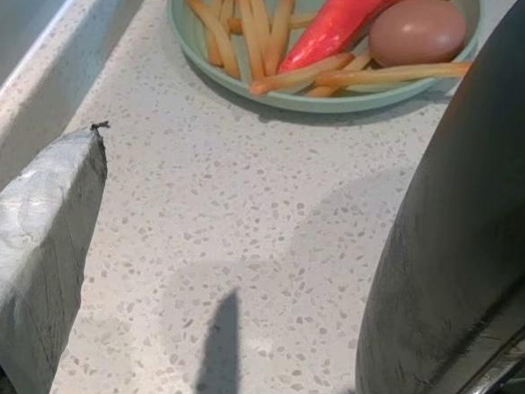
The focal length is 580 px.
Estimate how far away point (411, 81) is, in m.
0.324
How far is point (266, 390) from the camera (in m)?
0.240
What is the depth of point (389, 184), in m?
0.308
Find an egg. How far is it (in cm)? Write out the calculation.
Location: (417, 36)
Edges: (369, 34), (465, 27)
Span in pixels = sqrt((465 - 369)^2 + (34 - 27)^2) = 96 px
Actual span: about 5.6 cm
Depth = focal length * actual span / span in pixels = 580 * 5.6 / 96 = 33.8 cm
